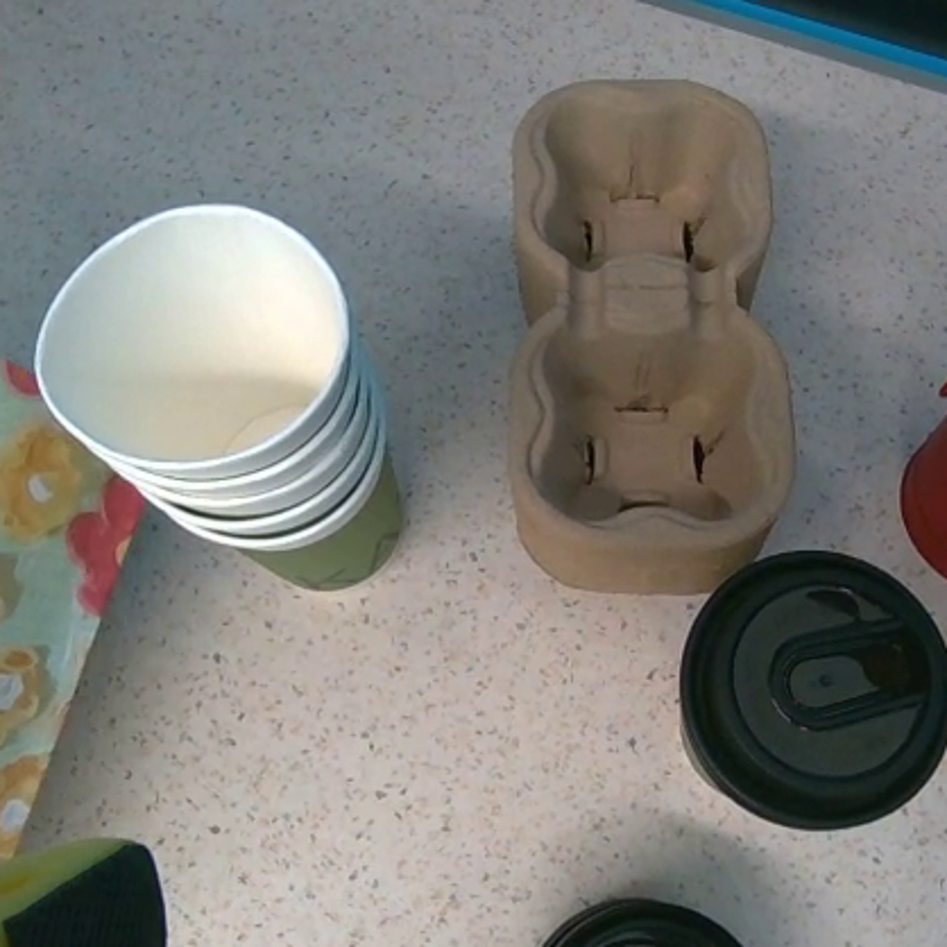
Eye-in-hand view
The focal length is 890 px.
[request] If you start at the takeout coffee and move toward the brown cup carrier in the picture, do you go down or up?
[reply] Up
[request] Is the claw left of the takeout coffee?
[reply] Yes
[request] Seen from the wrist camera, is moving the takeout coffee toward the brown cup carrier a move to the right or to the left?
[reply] Left
